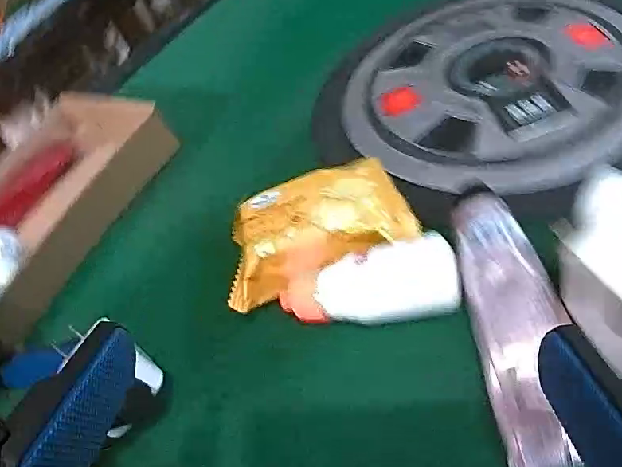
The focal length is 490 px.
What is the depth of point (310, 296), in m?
0.183
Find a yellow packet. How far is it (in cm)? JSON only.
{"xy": [300, 225], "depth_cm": 19.9}
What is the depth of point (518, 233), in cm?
17.1
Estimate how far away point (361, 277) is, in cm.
17.4
